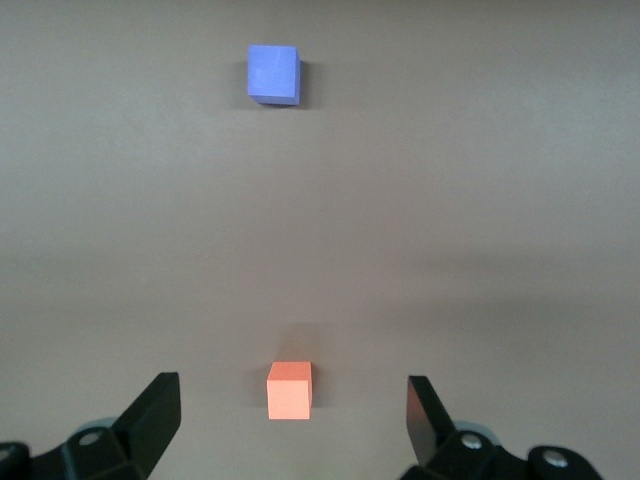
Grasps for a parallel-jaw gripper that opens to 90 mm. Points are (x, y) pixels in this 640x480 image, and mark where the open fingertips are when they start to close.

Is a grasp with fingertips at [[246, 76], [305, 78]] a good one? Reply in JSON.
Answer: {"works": true}

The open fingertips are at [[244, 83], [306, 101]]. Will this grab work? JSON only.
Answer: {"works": true}

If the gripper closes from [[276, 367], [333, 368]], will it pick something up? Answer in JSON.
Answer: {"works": false, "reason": "finger_hits_object"}

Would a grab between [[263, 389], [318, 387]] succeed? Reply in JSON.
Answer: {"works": true}

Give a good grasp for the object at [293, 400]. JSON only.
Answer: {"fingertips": [[264, 388], [317, 388]]}

